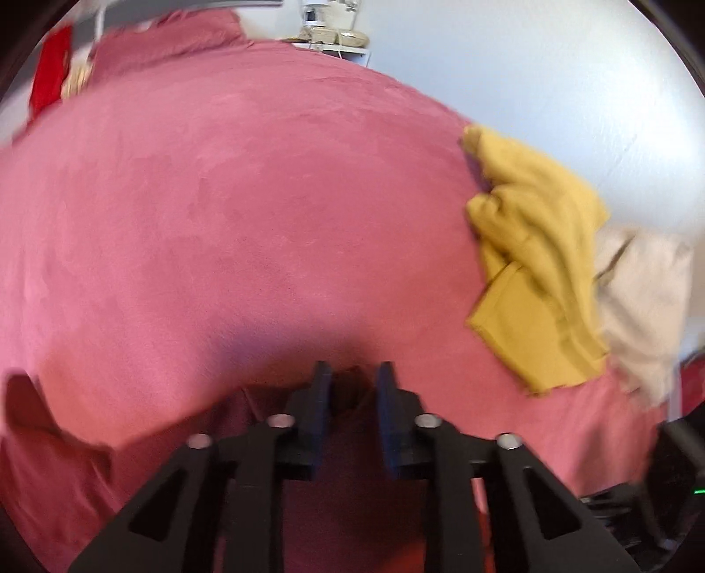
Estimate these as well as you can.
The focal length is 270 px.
Is pixel 138,165 more remote from the camera than pixel 149,378? (Y/N) Y
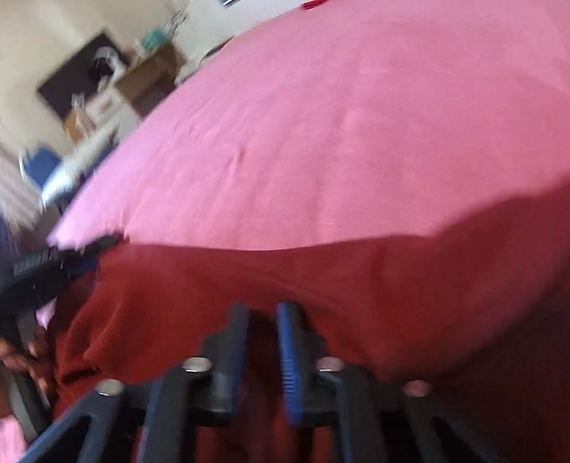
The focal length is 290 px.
Is pixel 82,337 more remote from the camera than pixel 317,306? (Y/N) Y
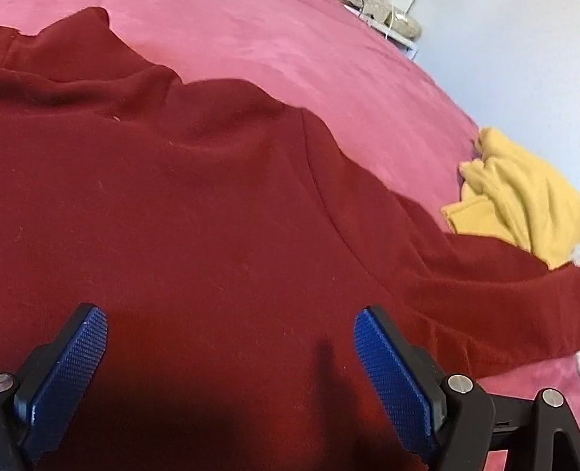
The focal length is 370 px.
Is pixel 202,297 more remote from the camera than pixel 6,381? (Y/N) Y
